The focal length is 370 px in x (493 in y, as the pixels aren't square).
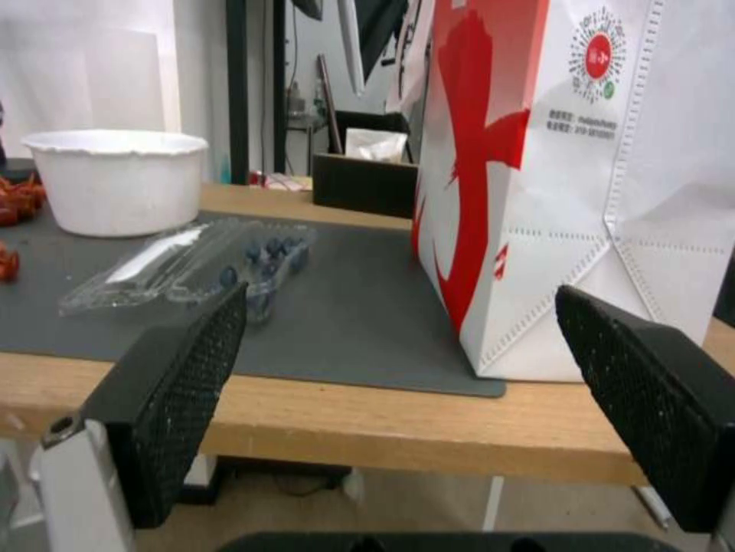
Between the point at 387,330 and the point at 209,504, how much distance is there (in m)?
0.980

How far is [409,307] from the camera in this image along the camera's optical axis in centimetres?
40.4

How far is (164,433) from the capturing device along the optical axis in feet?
0.242

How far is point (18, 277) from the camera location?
384 millimetres

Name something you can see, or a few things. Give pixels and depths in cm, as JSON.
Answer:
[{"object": "takeout bag", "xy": [583, 183], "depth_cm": 26.8}]

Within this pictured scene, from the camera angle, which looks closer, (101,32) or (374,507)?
(101,32)

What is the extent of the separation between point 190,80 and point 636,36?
0.876 m

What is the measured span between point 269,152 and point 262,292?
1120 mm

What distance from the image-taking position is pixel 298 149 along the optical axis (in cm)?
187.7

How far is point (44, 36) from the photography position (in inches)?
30.71

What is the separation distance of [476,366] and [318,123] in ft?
6.312

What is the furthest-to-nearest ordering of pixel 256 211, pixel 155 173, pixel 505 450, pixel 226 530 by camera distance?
pixel 226 530 > pixel 256 211 > pixel 155 173 > pixel 505 450

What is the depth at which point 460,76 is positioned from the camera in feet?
1.050

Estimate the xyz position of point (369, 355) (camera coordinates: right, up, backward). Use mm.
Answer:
(2, -50, -322)

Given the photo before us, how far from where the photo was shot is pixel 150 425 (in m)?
0.069

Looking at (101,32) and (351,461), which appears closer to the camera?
(351,461)

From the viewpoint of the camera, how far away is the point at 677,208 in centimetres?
27.6

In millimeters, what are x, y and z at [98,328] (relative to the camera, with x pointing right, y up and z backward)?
(-232, -33, -319)
